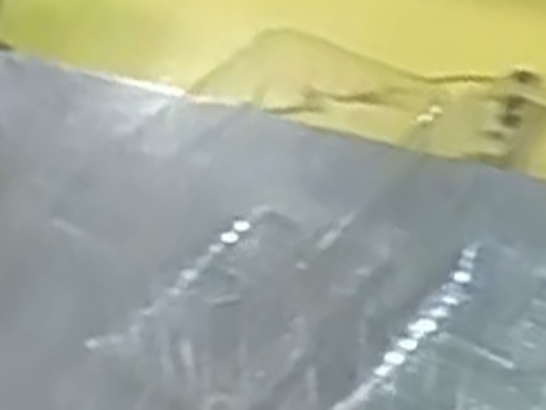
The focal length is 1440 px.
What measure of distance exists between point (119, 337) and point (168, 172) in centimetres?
18.5

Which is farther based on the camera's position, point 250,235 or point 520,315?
point 250,235

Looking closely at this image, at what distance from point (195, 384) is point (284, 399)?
4.4 cm

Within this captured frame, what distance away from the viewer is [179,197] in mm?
872

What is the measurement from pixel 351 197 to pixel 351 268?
41mm

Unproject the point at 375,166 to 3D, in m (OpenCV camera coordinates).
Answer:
(0.059, -0.023, 0.837)

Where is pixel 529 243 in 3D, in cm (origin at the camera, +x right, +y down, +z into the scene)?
(13.8, 2.1, 79.8)

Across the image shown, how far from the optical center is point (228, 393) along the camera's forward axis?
70.2 centimetres

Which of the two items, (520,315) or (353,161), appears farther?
(353,161)

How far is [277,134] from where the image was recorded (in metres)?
0.862

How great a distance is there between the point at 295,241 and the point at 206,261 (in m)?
0.056

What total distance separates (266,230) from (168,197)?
0.068m

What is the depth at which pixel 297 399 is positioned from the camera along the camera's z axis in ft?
2.301

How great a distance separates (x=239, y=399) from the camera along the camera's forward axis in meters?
0.703

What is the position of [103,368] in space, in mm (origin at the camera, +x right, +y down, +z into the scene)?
(-85, 82, 720)

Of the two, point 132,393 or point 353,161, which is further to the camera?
point 353,161

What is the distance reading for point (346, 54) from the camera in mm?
2696

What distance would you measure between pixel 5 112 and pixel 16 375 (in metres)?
0.260

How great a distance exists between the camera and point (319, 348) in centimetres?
70.5

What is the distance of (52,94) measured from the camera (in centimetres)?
95.2

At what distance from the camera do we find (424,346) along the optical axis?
0.746 metres
